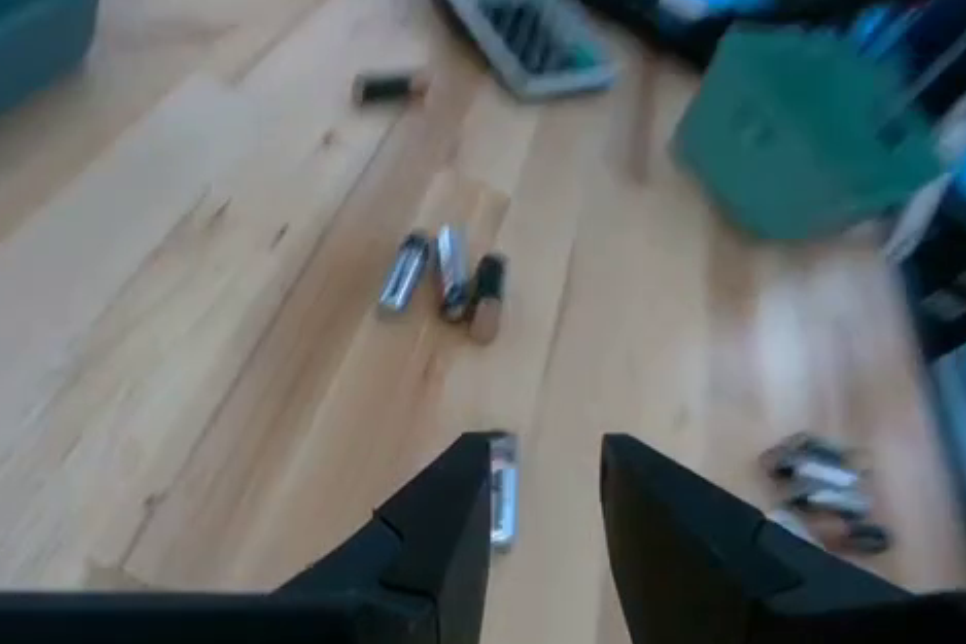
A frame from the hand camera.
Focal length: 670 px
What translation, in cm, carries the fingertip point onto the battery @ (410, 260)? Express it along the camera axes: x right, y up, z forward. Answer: -4.4, 6.3, 20.3
